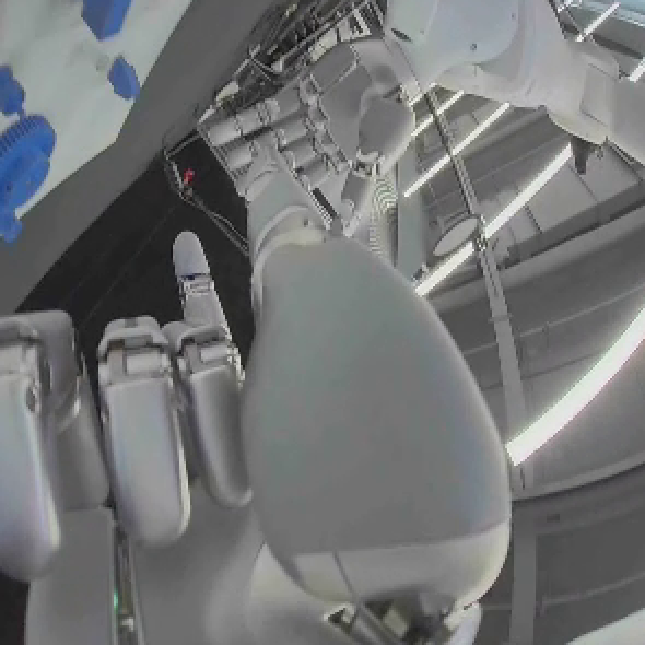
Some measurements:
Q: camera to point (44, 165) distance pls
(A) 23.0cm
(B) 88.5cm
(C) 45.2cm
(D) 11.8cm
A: (D) 11.8cm
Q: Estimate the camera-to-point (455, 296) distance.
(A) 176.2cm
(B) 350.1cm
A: (B) 350.1cm
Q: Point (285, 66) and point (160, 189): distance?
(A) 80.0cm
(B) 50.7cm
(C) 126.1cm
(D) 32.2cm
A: (B) 50.7cm
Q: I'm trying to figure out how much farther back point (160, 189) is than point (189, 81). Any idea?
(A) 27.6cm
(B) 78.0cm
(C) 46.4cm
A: (C) 46.4cm
